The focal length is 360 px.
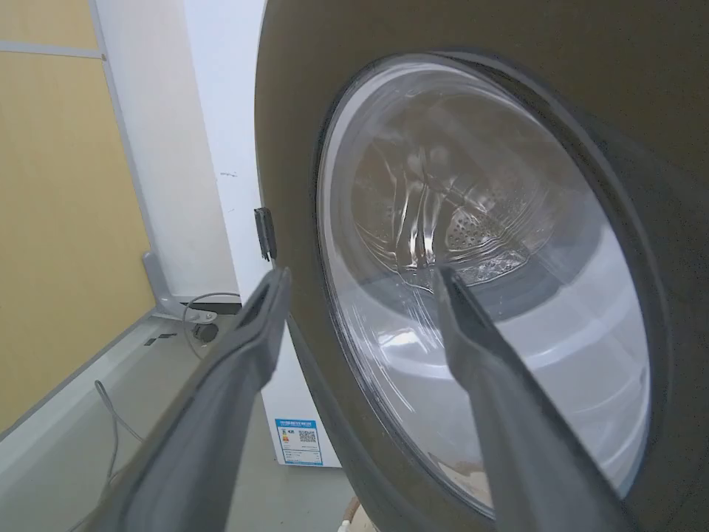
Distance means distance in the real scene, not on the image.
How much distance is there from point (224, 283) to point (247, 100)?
822 millimetres

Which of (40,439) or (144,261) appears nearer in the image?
(40,439)

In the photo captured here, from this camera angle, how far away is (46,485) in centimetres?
67.6

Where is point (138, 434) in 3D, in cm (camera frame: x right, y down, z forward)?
(-45.9, 35.8, 77.4)

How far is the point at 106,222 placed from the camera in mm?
920

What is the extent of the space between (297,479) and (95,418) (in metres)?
0.524

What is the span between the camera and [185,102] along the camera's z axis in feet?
2.957

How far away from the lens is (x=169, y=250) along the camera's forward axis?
1.095m

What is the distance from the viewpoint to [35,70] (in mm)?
725

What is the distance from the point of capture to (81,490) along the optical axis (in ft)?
2.168

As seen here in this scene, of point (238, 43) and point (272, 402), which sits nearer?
point (238, 43)

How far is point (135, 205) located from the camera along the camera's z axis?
1.000 m

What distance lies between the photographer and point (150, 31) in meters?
0.840

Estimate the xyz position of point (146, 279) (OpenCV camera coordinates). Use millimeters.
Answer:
(-601, 40, 1055)

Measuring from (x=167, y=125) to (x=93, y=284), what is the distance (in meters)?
0.438

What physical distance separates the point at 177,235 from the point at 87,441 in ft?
1.817

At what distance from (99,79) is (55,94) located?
132mm

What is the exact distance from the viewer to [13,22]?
0.669 m

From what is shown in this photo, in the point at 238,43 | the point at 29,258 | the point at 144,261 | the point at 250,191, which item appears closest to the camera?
the point at 238,43

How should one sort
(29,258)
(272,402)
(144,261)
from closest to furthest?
(272,402) → (29,258) → (144,261)

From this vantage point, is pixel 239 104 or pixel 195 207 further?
pixel 195 207

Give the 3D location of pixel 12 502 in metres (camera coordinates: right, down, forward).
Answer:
(-0.627, 0.434, 0.646)

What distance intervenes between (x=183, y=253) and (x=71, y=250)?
0.968 ft
